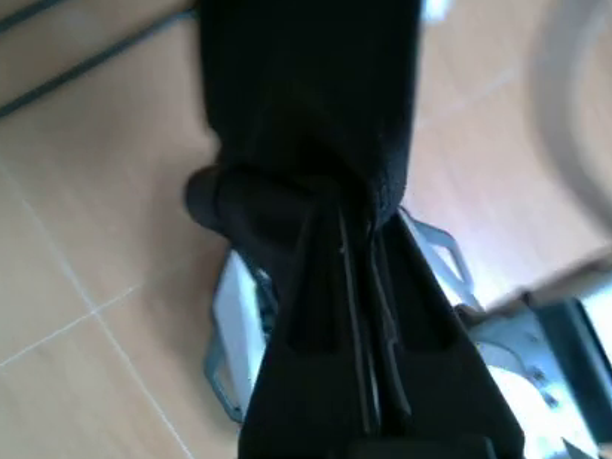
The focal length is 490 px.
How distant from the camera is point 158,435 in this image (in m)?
1.26

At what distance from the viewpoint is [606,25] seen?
1.37 metres

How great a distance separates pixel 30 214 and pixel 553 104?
4.633 feet

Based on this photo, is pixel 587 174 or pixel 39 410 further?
pixel 587 174

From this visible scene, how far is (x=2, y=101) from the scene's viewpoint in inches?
45.34

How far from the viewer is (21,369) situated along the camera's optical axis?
119.8 cm

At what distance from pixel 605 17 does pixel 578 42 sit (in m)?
0.11

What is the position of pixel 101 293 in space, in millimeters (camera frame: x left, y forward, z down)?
(506, 1216, 158)

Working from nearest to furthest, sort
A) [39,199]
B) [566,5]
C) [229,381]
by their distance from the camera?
[229,381] → [39,199] → [566,5]

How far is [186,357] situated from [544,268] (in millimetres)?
1031

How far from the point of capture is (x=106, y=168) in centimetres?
119.8

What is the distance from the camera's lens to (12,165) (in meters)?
1.17

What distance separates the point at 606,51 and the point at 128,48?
1311mm

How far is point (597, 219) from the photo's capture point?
4.636 ft

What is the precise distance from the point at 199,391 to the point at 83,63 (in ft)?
2.83

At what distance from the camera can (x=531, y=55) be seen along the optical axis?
134.1 cm

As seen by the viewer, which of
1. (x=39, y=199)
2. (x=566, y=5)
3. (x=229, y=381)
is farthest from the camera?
(x=566, y=5)

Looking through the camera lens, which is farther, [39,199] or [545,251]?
[545,251]

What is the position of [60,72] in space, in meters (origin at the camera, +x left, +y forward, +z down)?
(0.585, 1.165, -0.376)

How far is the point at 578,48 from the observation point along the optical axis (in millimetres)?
1361

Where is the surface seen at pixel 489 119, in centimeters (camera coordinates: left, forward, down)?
(-50.8, 133.8, -30.6)

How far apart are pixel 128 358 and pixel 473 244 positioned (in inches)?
38.08

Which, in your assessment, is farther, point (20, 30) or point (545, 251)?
point (545, 251)
